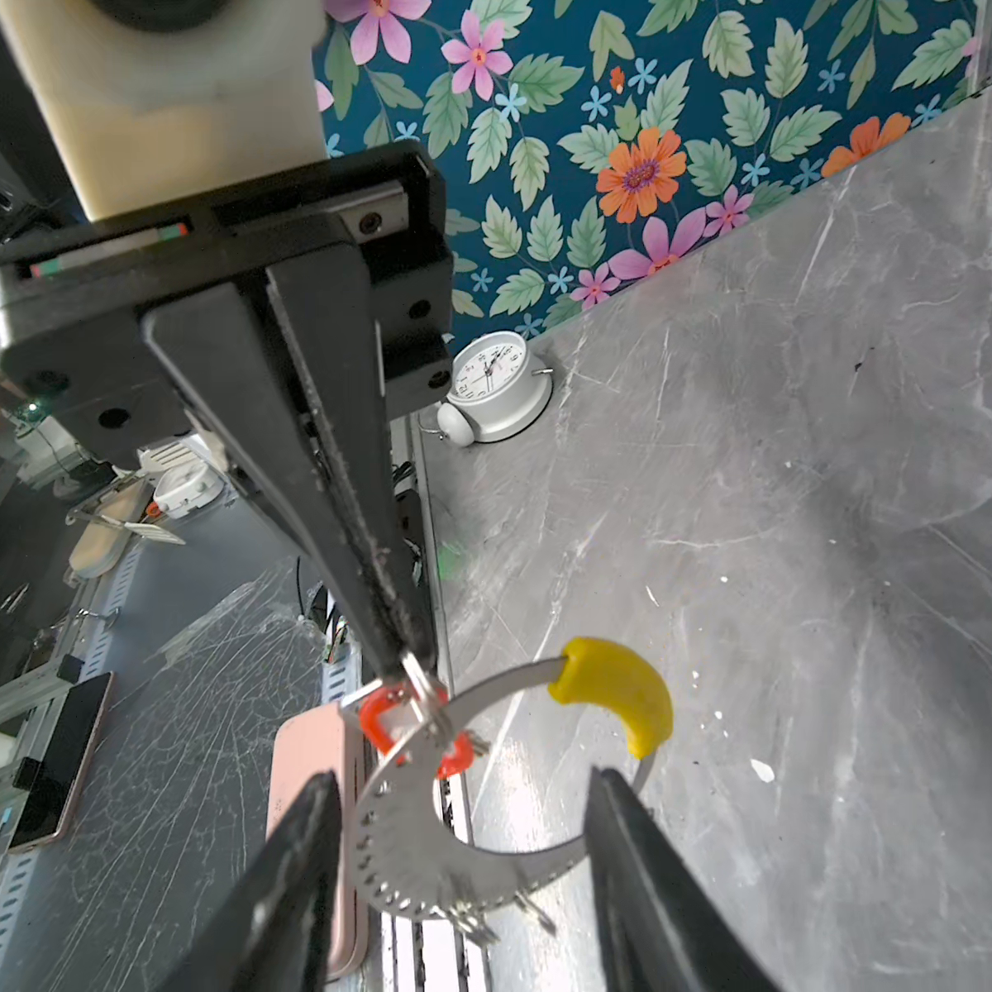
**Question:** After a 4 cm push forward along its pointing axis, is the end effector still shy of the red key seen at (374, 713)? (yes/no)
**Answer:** No

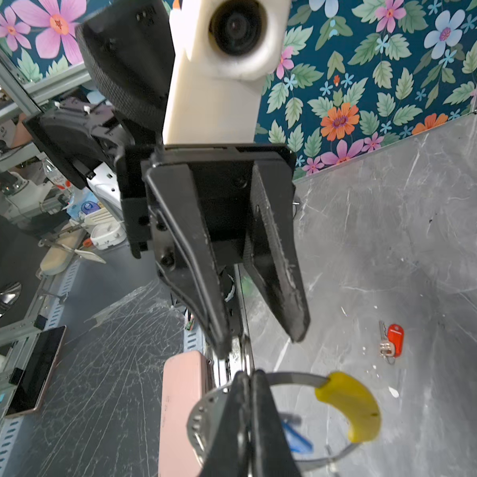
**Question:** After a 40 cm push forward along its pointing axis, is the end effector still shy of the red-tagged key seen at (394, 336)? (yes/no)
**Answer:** No

